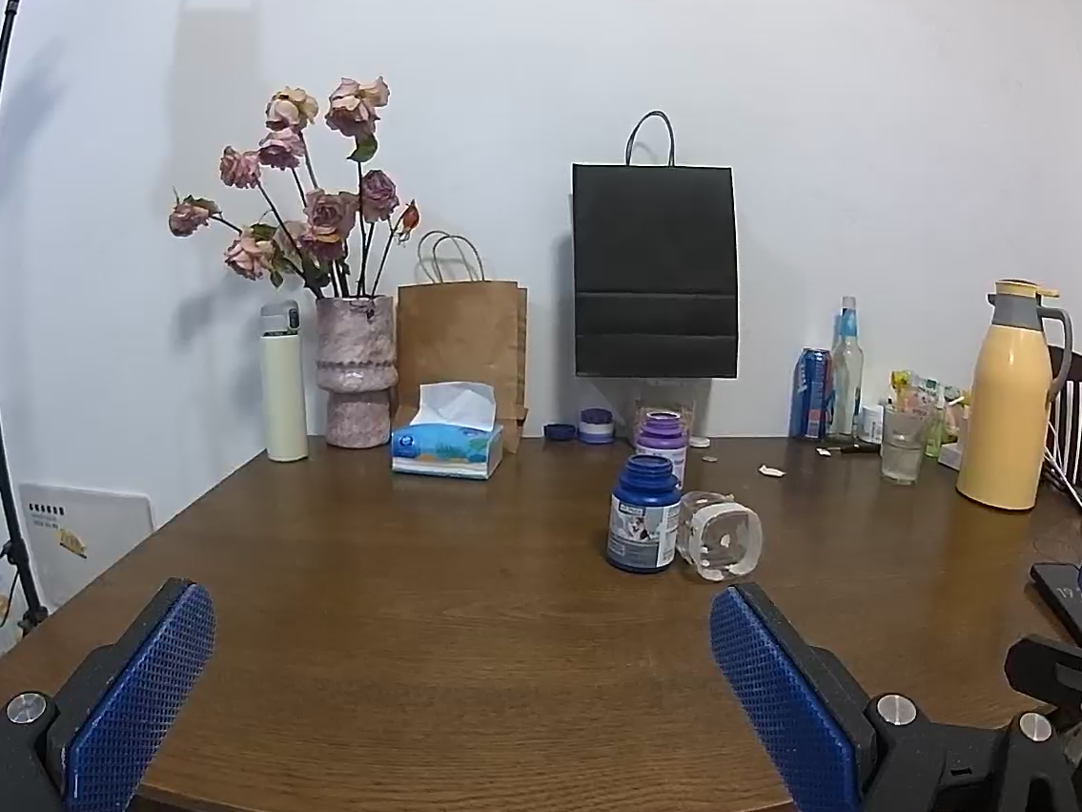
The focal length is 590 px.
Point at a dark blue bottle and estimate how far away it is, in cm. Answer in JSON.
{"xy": [642, 511], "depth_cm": 48.6}
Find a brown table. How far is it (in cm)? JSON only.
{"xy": [464, 646], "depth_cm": 39.5}
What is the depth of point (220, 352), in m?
1.011
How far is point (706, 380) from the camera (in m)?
0.959
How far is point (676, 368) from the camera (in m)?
0.831
